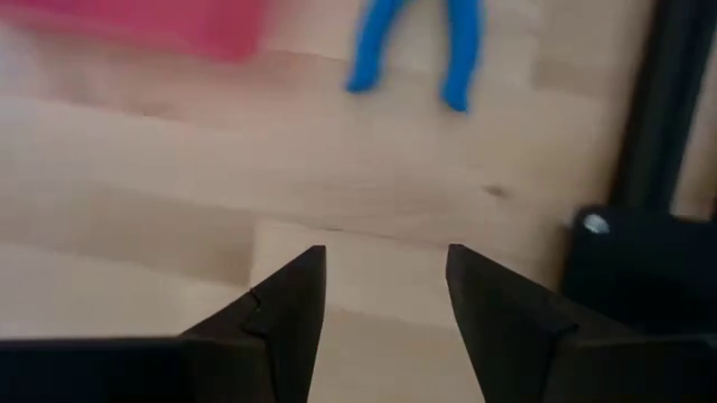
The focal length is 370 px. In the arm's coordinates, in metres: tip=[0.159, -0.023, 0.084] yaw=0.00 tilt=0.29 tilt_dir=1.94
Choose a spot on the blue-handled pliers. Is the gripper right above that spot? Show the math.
Blue-handled pliers: at (379, 22)
Where the gripper would land: (395, 216)
Gap right in the picture ≈ -0.009 m
Gap up in the picture ≈ 0.104 m
Picture right, in the arm's axes = (cos(yaw), sin(yaw)) = (cos(0.00), sin(0.00)) = (1.000, 0.000)
Picture up, in the arm's axes = (-sin(yaw), cos(yaw)) = (0.000, 1.000)
Move = gap right × picture right + gap up × picture up = -0.009 × (1.000, 0.000) + 0.104 × (0.000, 1.000) = (-0.009, 0.104) m
Goal = tip + move = (0.159, -0.023) + (-0.009, 0.104) = (0.150, 0.081) m
Length of the move = √((-0.009)² + 0.104²) = 0.104 m
Lined up (within 0.02 m)? 0.104 ≥ 0.02, so no
